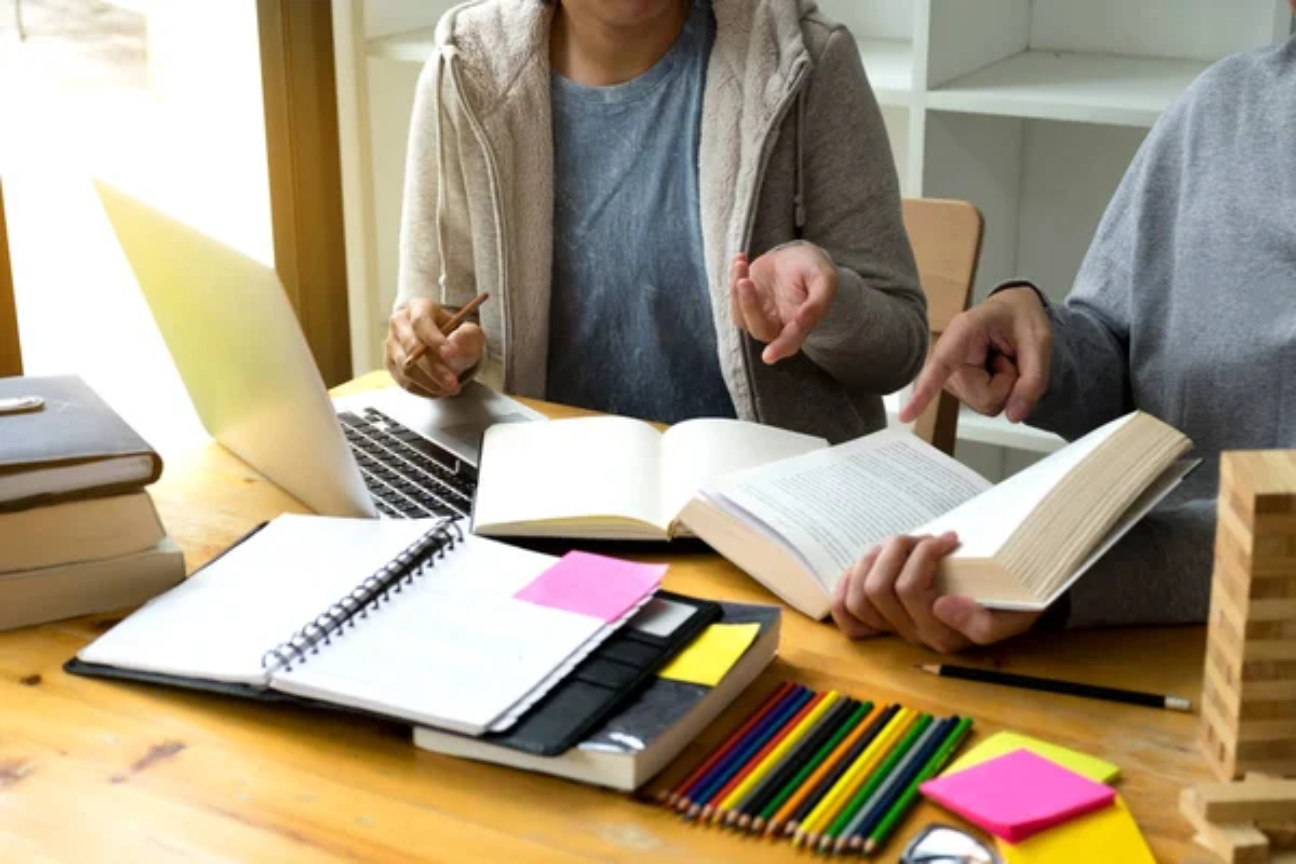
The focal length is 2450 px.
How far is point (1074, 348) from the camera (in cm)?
158.6
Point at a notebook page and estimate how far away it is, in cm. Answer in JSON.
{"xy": [255, 597], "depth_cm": 133.2}
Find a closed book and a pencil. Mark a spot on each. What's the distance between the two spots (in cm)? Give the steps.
Closed book: pixel (636, 720), depth ≈ 120.3 cm
Pencil: pixel (1059, 687), depth ≈ 127.2 cm
Offset in the image plane ≈ 21.9 cm
Depth offset = 127.2 - 120.3 = 6.9 cm
Distance = √(offset in the image plane² + depth offset²) = √(21.9² + 6.9²) = 23.0 cm
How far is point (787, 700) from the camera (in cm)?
125.3
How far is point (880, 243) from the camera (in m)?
1.75
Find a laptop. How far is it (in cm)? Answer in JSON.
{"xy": [290, 389], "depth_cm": 144.2}
